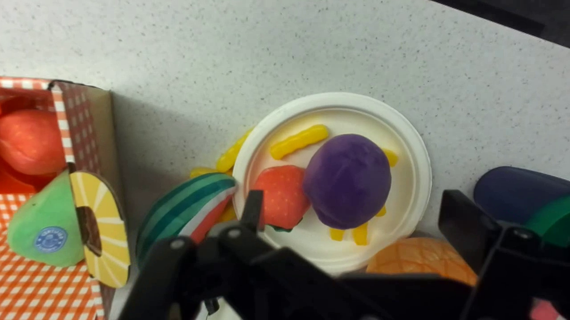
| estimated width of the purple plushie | 6.2 cm |
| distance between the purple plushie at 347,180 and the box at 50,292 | 24.3 cm |
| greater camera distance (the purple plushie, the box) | the box |
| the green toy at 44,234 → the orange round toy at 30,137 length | 7.4 cm |
